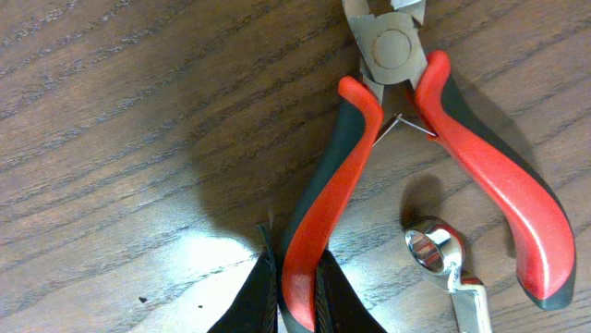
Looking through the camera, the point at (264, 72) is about 8 cm away.
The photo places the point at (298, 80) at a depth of 8 cm.
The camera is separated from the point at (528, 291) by 9 cm.
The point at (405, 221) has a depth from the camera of 9 cm.
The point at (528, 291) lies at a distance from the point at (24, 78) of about 15 cm.
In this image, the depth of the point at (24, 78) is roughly 8 cm.
